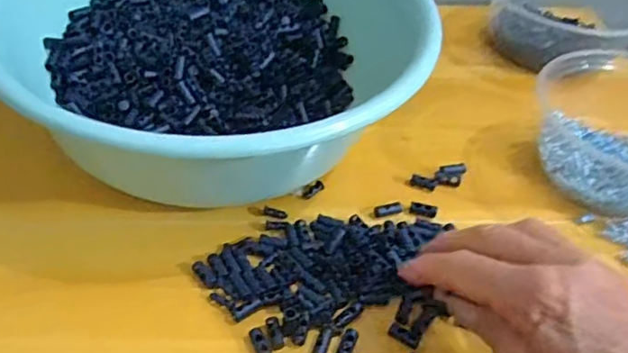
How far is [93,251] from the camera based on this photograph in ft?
1.158

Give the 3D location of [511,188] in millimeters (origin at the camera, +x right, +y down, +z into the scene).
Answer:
(140, 11, 445)

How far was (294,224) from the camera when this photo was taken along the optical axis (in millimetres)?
386

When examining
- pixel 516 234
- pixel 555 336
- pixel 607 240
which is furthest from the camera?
pixel 607 240

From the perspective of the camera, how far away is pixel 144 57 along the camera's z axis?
1.471 ft

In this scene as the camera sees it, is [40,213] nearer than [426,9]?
Yes

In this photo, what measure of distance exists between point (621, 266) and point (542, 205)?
62mm

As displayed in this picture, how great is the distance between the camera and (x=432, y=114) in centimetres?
49.5

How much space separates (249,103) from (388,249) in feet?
0.535

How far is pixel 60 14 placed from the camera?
0.456 m

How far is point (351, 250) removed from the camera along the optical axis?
365mm

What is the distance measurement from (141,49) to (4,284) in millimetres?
210

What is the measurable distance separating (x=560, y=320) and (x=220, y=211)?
0.223 meters

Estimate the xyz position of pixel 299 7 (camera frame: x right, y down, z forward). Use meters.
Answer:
(-0.015, -0.134, 0.499)

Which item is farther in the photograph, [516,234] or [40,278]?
[40,278]

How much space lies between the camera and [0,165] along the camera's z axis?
1.327 ft

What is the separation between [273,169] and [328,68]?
122 millimetres

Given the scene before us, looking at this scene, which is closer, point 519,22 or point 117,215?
point 117,215

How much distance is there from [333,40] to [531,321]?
31.2cm

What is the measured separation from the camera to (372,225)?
0.394m

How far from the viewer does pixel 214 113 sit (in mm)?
436

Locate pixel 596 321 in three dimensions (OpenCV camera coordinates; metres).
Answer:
(0.115, 0.061, 0.249)

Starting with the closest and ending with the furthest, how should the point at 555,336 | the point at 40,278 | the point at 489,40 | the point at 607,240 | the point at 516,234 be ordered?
the point at 555,336 → the point at 516,234 → the point at 40,278 → the point at 607,240 → the point at 489,40
